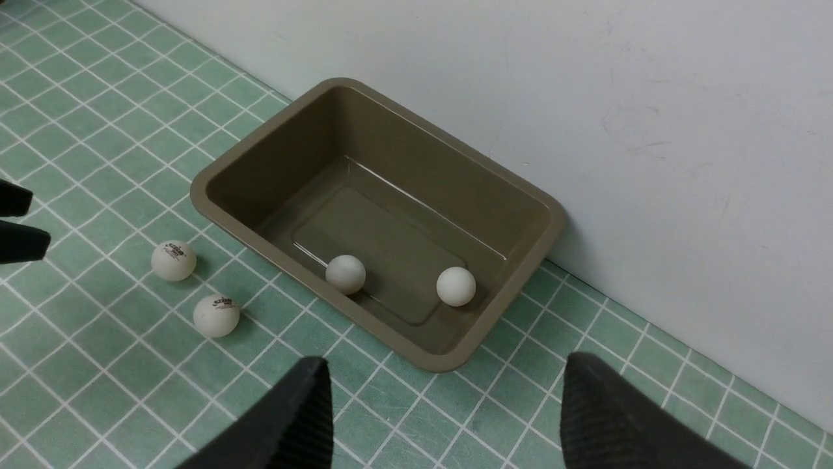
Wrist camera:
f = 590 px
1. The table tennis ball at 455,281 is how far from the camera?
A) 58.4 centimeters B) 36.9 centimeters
A) 58.4 centimeters
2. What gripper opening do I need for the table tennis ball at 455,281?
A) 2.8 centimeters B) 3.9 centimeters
B) 3.9 centimeters
